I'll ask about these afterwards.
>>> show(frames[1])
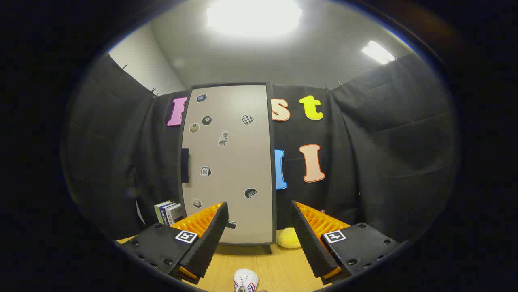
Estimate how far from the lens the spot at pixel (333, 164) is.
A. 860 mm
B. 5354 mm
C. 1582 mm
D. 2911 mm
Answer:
A. 860 mm
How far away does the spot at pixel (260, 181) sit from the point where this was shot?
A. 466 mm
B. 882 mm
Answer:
A. 466 mm
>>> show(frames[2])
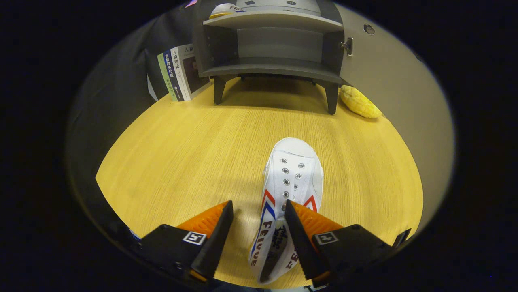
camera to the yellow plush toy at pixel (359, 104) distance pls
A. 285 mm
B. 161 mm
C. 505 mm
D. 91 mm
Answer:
A. 285 mm
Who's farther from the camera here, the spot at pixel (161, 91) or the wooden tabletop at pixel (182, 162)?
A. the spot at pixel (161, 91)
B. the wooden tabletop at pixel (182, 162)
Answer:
A. the spot at pixel (161, 91)
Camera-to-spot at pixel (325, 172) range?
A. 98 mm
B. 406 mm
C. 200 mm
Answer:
C. 200 mm
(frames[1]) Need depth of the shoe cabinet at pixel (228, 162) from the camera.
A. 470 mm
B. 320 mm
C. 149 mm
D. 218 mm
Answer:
A. 470 mm
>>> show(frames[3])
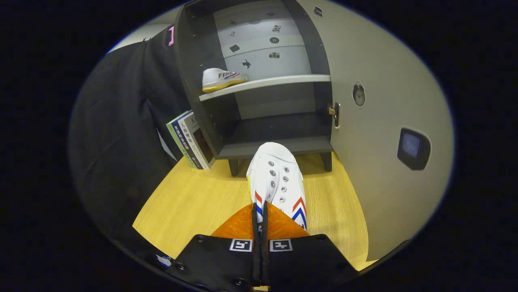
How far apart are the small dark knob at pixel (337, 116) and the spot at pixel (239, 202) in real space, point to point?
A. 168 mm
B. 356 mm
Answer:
B. 356 mm
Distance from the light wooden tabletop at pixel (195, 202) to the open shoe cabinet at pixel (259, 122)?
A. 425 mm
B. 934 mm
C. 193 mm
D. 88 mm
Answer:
A. 425 mm
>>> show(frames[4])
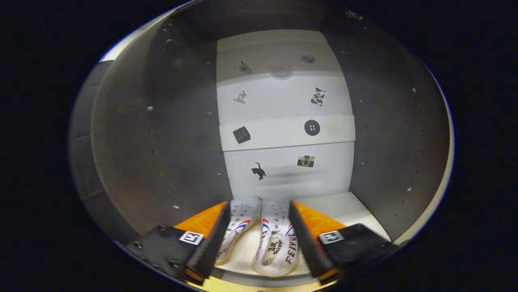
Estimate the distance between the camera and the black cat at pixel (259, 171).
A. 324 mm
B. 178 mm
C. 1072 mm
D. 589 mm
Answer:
A. 324 mm
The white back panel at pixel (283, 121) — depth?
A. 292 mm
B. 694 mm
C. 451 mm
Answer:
A. 292 mm
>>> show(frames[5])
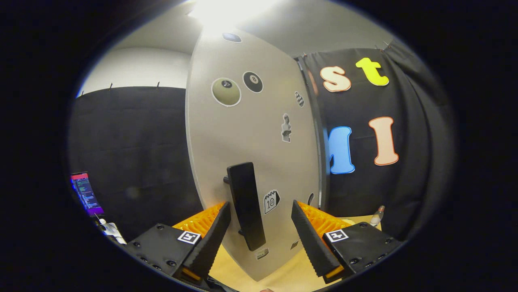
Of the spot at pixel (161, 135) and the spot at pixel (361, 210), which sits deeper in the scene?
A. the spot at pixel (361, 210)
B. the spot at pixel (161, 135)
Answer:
B. the spot at pixel (161, 135)
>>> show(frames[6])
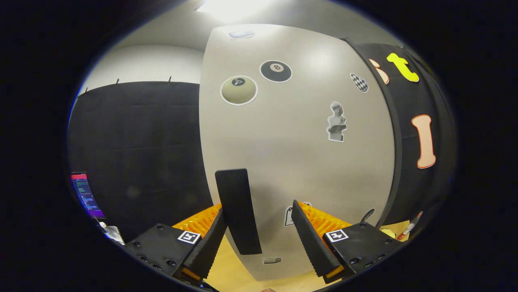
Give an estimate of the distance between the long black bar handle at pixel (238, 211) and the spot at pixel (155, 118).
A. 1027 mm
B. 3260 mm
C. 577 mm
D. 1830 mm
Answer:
A. 1027 mm
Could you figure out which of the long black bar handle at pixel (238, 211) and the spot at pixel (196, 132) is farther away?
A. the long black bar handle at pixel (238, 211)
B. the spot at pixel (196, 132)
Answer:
B. the spot at pixel (196, 132)
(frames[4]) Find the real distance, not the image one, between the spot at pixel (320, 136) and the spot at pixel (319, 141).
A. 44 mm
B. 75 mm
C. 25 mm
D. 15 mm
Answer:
D. 15 mm
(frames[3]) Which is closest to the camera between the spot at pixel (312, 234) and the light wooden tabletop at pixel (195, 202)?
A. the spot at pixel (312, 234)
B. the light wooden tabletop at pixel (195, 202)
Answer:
A. the spot at pixel (312, 234)
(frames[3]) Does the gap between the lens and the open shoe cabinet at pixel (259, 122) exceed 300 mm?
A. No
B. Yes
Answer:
B. Yes
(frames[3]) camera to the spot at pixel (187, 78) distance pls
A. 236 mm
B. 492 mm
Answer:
A. 236 mm
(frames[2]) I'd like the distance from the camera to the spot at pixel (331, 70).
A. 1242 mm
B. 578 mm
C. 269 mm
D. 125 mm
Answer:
C. 269 mm
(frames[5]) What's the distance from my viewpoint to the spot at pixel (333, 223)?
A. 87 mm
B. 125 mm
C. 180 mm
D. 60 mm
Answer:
A. 87 mm
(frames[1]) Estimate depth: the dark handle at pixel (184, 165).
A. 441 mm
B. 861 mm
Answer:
A. 441 mm
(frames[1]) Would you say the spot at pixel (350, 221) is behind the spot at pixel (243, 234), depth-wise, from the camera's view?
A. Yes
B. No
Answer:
A. Yes
